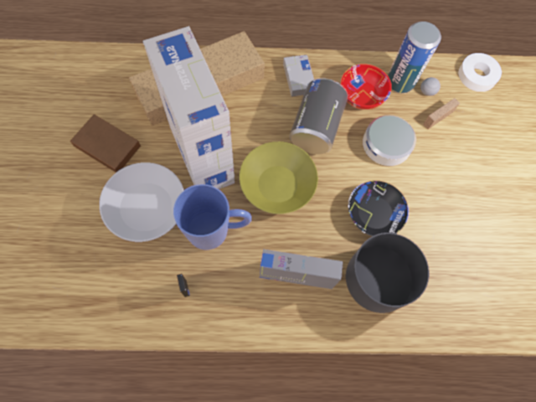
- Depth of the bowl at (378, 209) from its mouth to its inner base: 2.0 cm
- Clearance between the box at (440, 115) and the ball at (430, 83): 3.0 cm
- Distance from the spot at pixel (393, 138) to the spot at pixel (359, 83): 13.7 cm
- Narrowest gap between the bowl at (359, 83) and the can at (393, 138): 1.9 cm
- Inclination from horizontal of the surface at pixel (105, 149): 0°
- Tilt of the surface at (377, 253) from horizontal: 0°
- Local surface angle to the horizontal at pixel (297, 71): 0°
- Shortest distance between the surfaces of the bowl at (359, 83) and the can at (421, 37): 1.0 cm
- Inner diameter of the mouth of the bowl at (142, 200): 12.9 cm
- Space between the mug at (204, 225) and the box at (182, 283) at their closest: 4.9 cm
